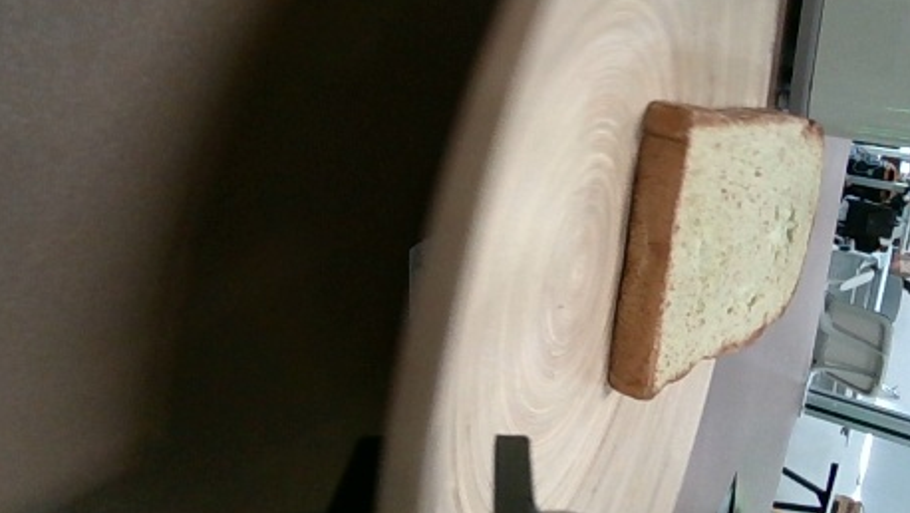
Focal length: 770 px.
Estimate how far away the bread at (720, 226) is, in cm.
32.3
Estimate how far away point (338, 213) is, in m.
0.173
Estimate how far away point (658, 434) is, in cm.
35.5
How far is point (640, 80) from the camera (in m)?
0.259
